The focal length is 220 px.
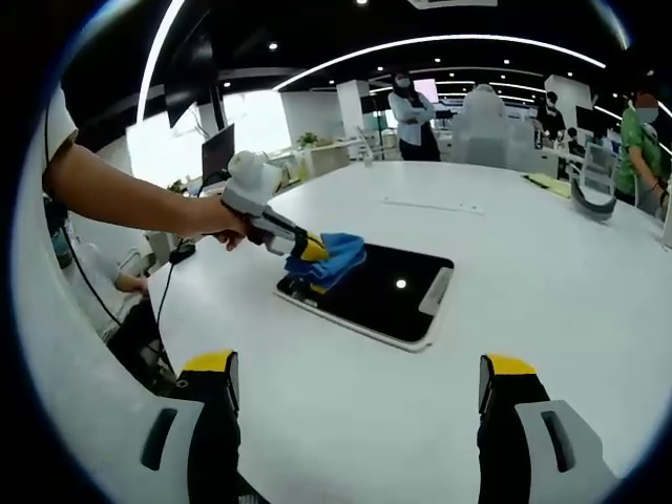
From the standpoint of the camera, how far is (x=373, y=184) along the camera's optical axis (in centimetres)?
73.5

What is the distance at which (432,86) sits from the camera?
6.726ft

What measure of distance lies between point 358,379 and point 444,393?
80 mm

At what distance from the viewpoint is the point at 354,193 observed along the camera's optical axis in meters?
0.68

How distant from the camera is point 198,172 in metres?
3.35

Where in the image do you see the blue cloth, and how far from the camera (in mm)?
(329, 264), 324 mm

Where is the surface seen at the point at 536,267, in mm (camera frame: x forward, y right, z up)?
(250, 285, -14)

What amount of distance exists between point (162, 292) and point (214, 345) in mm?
301

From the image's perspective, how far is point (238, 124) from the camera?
3.77 metres

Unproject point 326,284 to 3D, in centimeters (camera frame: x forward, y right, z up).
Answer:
(30.8, -3.3, -3.6)

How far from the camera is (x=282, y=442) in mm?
134

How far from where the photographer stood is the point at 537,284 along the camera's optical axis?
8.80 inches

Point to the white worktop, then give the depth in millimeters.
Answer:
(504, 315), 203 millimeters

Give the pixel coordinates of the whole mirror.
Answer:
[368, 293]

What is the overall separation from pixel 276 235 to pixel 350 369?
0.19 metres

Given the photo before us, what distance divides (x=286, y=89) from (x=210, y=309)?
6.09 meters

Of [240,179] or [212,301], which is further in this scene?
[212,301]

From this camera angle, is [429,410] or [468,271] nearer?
[429,410]

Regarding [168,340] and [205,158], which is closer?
[168,340]

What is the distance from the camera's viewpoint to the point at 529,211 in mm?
401
